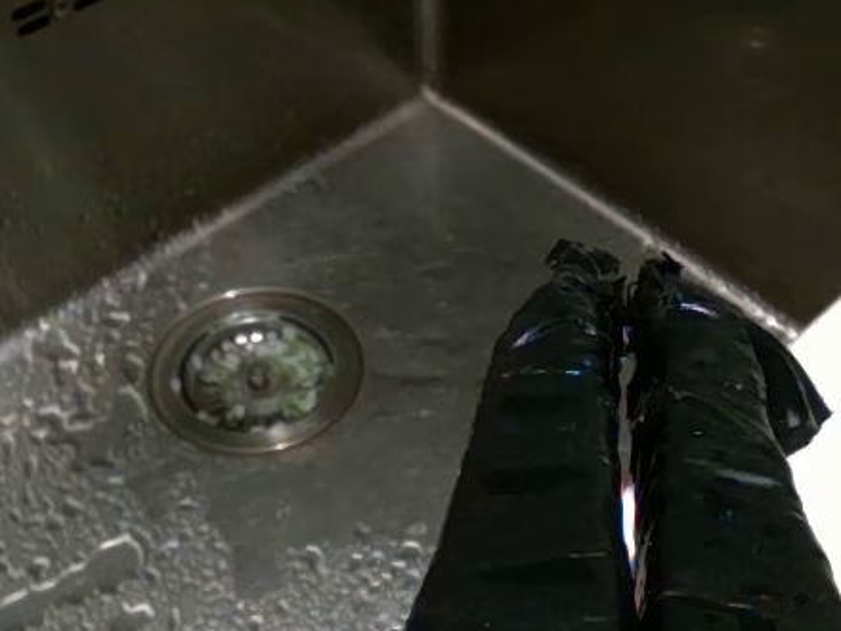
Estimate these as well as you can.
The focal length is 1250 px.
Q1. Does the drain measure less than 50 mm from side to side? Answer yes or no.
A1. no

Q2. camera to the drain distance pls
Reply in plain English.
A2. It's roughly 676 mm from the lens.

